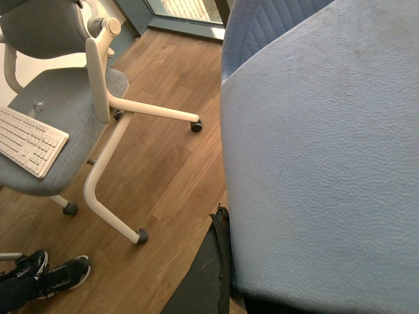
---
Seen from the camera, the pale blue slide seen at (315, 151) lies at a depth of 6.0 cm.
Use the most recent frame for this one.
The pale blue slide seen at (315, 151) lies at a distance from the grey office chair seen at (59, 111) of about 80.1 cm.
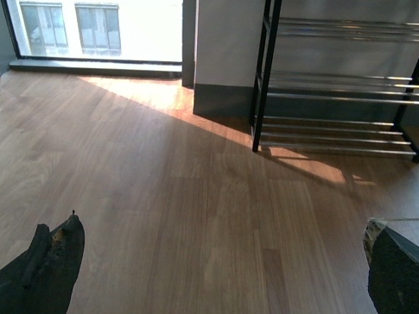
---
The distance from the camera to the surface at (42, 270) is 7.5 cm.
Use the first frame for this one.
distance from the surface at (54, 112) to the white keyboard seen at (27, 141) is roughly 10.6 cm
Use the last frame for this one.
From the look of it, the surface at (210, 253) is 73.8 cm from the camera.
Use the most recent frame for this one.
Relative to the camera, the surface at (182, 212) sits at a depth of 83.2 cm.
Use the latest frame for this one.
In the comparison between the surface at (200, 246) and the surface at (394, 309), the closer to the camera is the surface at (394, 309).
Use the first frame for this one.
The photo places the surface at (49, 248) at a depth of 105.7 cm.
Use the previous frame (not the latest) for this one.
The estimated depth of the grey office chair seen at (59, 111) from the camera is 71.7 cm.
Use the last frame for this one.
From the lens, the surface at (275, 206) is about 86.5 cm away.
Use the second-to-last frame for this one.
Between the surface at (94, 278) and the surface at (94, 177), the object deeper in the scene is the surface at (94, 278).
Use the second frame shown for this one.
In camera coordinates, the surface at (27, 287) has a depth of 7.1 cm.
